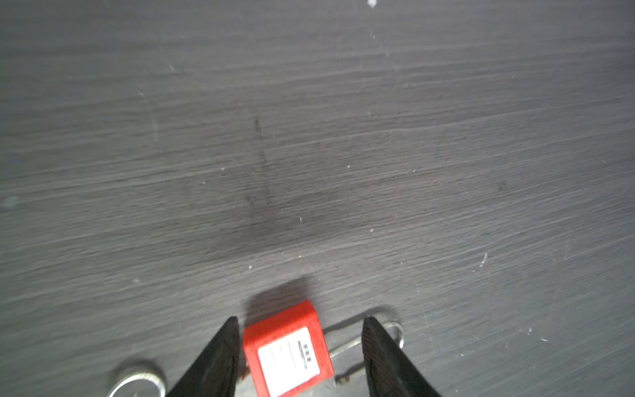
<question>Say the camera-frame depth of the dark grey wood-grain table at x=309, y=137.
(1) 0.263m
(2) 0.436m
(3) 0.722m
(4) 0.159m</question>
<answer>(4) 0.159m</answer>
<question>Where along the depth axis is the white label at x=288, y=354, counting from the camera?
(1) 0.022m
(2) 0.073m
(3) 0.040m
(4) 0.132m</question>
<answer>(4) 0.132m</answer>
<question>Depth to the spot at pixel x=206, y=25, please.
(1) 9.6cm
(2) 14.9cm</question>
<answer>(2) 14.9cm</answer>
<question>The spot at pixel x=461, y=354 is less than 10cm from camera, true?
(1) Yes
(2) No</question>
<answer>(2) No</answer>
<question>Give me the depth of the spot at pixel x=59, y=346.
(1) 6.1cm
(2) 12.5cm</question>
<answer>(2) 12.5cm</answer>
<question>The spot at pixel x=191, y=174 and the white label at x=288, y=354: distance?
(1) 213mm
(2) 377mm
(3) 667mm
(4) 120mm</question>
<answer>(4) 120mm</answer>
